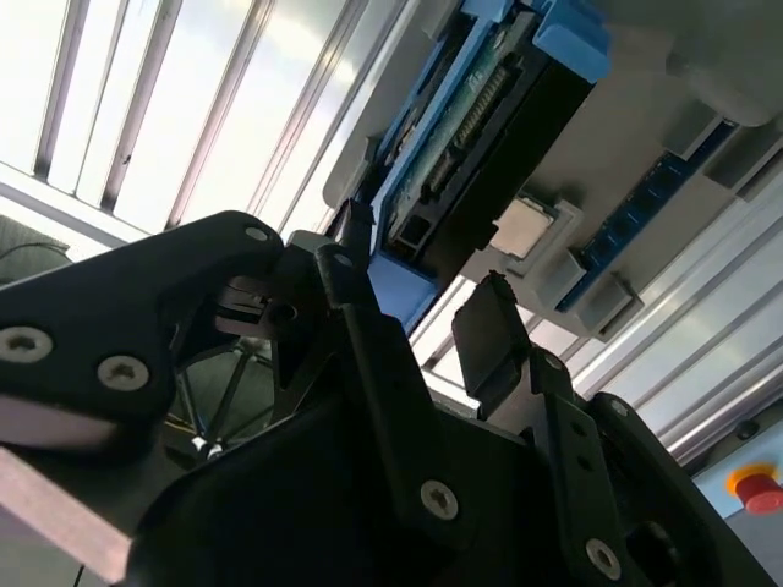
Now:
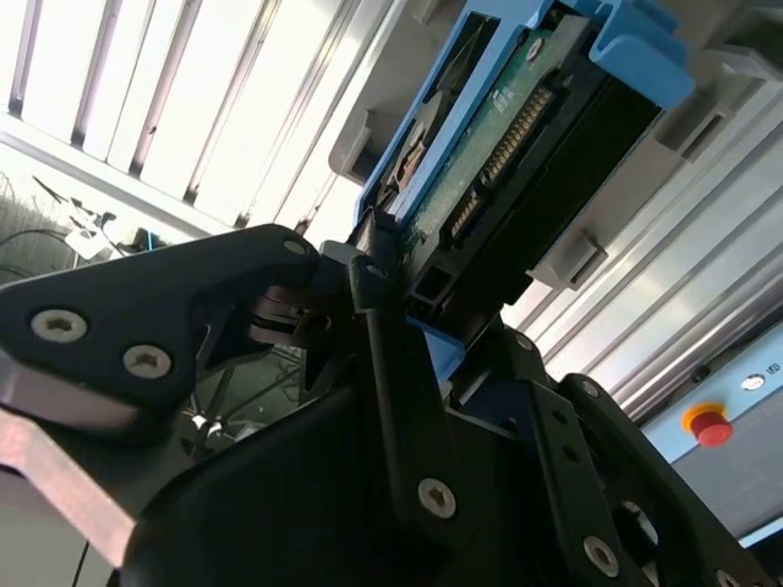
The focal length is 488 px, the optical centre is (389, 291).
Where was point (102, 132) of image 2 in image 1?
[68, 162]
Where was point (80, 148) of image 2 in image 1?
[44, 180]
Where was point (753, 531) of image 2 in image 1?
out of view
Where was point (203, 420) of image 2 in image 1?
[203, 441]
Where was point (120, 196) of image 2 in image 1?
[91, 233]
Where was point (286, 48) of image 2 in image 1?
[276, 68]
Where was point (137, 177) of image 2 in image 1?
[110, 213]
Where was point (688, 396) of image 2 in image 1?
[733, 455]
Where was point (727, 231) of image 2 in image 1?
[782, 275]
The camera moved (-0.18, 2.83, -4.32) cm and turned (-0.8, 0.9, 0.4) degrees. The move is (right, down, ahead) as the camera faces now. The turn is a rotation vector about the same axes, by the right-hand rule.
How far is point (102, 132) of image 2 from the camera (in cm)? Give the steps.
Same point in image 1: (68, 162)
Lens distortion: small
With the camera's turn undone = (68, 162) rotated by (0.8, -0.9, -0.4) degrees = (55, 156)
Shift in x = 55 - 102 = -47 px
Pixels from centre = 55 - 389 = -334 px
Depth = (focal length * move right - pixels from centre * move ahead) / shift = (488 * (-0.18) - (-334) * (-4.32)) / (-47) = (-87.84 - 1442.88) / (-47) = -1530.72 / (-47) = 32.6 cm
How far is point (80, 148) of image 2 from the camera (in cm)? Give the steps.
Same point in image 1: (44, 180)
Lens distortion: small
With the camera's turn undone = (44, 180) rotated by (0.8, -0.9, -0.4) degrees = (30, 174)
Shift in x = 30 - 80 = -50 px
Pixels from centre = 30 - 389 = -359 px
Depth = (focal length * move right - pixels from centre * move ahead) / shift = (488 * (-0.18) - (-359) * (-4.32)) / (-50) = (-87.84 - 1550.88) / (-50) = -1638.72 / (-50) = 32.8 cm
